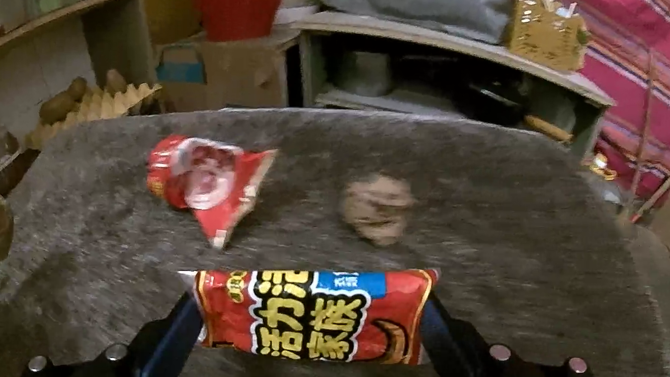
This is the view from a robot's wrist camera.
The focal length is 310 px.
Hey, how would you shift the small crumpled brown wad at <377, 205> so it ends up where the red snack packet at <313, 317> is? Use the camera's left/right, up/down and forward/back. 0.042 m to the left, 0.040 m down and 0.085 m back
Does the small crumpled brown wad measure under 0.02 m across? no
